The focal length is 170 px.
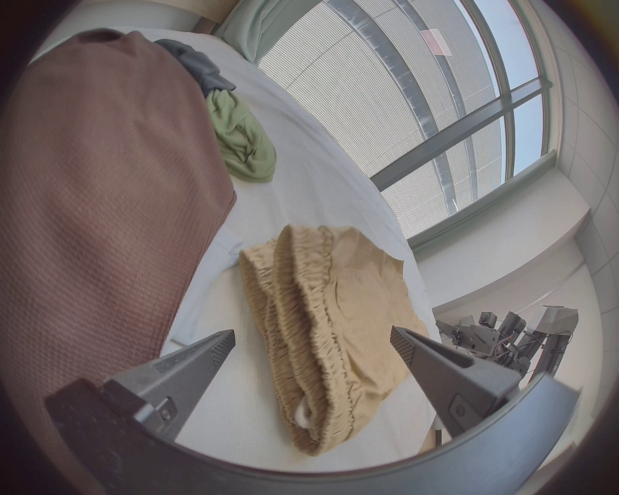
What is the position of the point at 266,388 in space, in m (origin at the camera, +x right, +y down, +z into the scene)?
(-0.030, 0.097, 0.092)

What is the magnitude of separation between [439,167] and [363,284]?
5.426ft

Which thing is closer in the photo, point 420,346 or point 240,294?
point 420,346

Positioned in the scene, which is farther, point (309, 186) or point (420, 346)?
point (309, 186)

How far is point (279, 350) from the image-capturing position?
9.6cm

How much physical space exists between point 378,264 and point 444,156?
1533 mm

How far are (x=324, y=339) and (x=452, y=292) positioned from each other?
7.067 ft

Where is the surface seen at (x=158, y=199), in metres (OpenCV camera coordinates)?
(-0.079, -0.026, 0.067)

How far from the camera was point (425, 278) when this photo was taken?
1729mm

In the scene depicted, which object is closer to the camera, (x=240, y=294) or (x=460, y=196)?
(x=240, y=294)

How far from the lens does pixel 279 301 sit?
0.301 ft

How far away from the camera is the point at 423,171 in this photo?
122.9 cm

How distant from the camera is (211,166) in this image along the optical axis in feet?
0.39

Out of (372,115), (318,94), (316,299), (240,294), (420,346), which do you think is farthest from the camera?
(372,115)

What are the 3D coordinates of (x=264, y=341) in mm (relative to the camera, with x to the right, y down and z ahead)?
(-32, 67, 108)

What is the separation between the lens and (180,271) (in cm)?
7.4

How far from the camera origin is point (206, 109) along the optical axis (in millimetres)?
119

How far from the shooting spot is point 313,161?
35.8cm

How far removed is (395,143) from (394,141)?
0.03m

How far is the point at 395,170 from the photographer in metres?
1.27

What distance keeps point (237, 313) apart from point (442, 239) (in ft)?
7.54

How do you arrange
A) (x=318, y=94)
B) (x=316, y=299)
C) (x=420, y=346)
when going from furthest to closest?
(x=318, y=94), (x=316, y=299), (x=420, y=346)

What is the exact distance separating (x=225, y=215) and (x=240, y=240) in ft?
0.08
